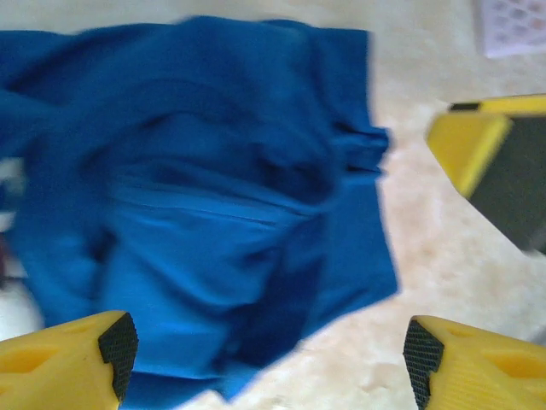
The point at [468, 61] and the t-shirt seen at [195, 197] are 0.338 m apart.
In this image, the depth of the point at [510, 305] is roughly 0.410 m.
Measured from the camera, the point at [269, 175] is 0.219 m away.
